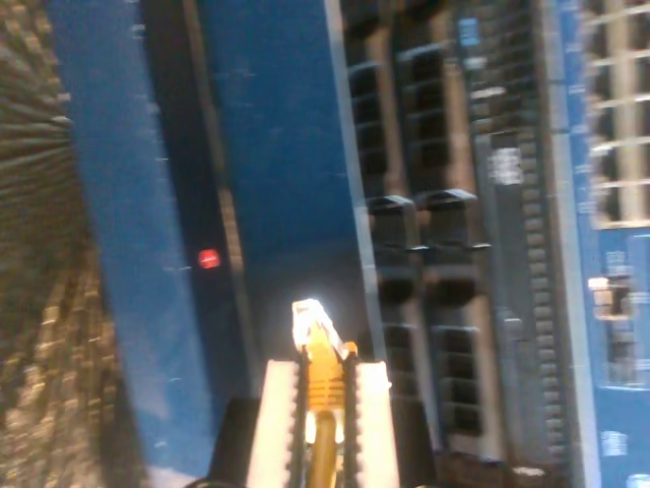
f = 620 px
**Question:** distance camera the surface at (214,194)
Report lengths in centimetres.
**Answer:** 34.0 centimetres

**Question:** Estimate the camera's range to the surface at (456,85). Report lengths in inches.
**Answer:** 9.2 inches

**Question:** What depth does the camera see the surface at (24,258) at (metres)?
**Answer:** 0.255 metres

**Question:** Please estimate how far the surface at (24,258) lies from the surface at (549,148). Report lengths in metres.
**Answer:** 0.210 metres

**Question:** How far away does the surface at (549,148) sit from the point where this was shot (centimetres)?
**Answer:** 22.2 centimetres

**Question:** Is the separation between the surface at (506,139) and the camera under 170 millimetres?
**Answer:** No

